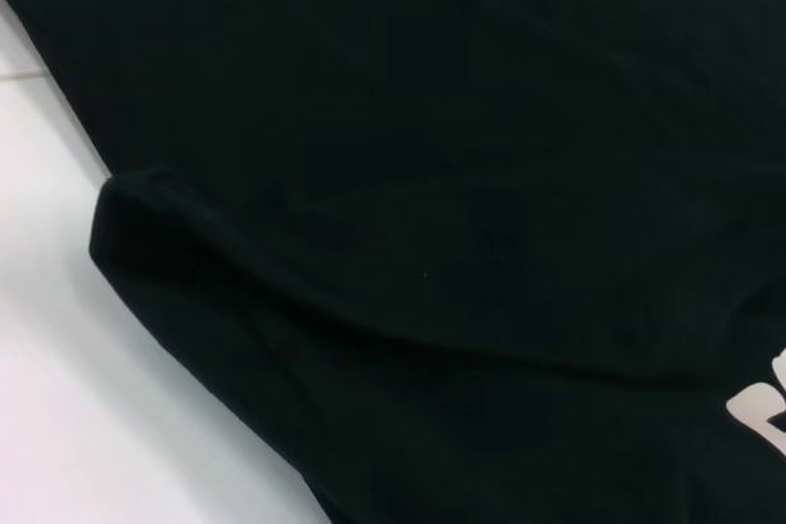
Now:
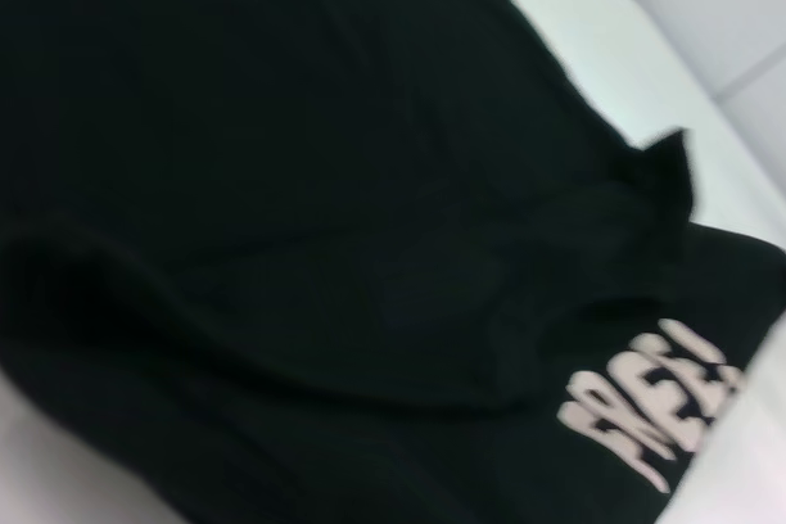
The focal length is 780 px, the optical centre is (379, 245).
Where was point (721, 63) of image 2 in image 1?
out of view
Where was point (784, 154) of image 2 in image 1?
out of view
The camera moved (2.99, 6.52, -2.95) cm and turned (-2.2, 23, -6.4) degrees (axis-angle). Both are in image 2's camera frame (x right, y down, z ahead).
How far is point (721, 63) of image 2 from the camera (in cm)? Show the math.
In image 1: out of view, so can't triangulate
Depth ≈ 86.4 cm
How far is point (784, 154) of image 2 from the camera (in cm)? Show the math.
In image 1: out of view, so can't triangulate
Depth ≈ 84.5 cm
